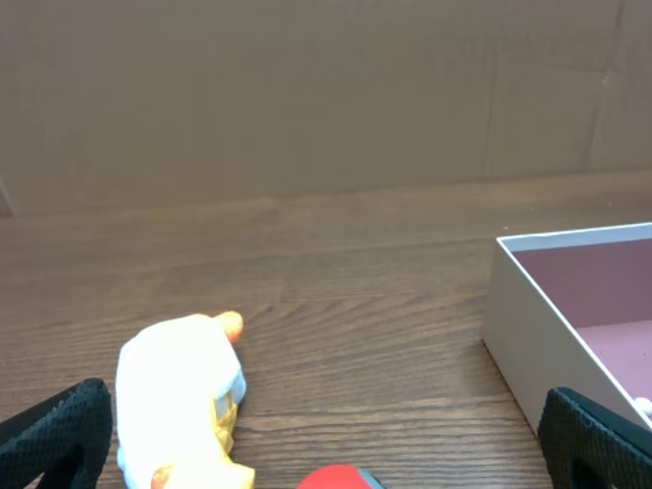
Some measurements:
Based on this photo, what's the distance between the spot at pixel <424, 393> and the cardboard wall seen at <300, 95>? (Unit: millimeters) Reply in plain English. Answer: Estimated: 391 millimeters.
Give the depth of the cardboard wall seen at <300, 95> relative to the camera. (Unit: millimeters) Reply in plain English. Answer: About 550 millimeters.
Guess how far the spot at pixel <103, 283> is from the lens. (Unit: millimeters) Reply in plain English. Answer: 460 millimeters from the camera.
Hey, which is nearer the camera, the spot at pixel <160, 84> or the spot at pixel <424, 393>? Reply in plain English. Answer: The spot at pixel <424, 393>.
In terms of depth, which comes first from the camera: the spot at pixel <572, 405> or the spot at pixel <591, 307>? Reply in plain English. Answer: It's the spot at pixel <572, 405>.
